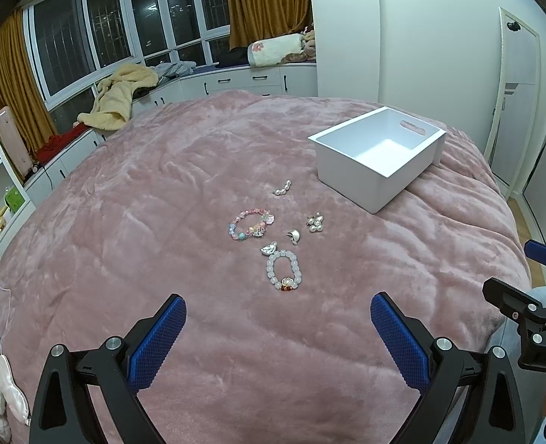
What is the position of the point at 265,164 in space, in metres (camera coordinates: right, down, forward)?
(-0.017, -0.138, 0.535)

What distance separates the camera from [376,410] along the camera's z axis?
184 mm

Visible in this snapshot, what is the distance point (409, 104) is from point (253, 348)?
155.0 cm

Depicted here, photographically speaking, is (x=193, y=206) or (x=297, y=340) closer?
(x=297, y=340)

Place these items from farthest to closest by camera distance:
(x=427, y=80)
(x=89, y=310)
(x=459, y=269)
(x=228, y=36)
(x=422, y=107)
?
(x=228, y=36), (x=422, y=107), (x=427, y=80), (x=89, y=310), (x=459, y=269)

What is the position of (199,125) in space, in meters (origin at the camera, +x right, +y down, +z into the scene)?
(-0.248, -0.327, 0.701)

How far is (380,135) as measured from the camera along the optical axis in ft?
1.774

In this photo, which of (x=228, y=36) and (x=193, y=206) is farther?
(x=228, y=36)

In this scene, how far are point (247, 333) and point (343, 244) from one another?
20.2 centimetres

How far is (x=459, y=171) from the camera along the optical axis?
440mm

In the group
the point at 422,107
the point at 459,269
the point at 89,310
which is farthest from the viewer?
the point at 422,107

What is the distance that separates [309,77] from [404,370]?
1.836m

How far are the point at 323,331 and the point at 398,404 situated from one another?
14.8 centimetres

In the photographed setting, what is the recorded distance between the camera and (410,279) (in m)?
0.287

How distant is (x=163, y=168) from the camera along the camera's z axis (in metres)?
0.547

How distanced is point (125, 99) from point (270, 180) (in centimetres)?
177.4

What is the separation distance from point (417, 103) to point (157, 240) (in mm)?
1555

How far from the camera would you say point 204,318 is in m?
0.310

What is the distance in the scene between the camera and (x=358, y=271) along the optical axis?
0.320 metres

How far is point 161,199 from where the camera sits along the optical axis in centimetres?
47.8

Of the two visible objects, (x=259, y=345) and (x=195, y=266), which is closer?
(x=259, y=345)

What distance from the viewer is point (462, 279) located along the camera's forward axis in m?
0.247

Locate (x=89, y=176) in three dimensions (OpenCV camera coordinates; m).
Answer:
(-0.748, -0.193, 0.706)
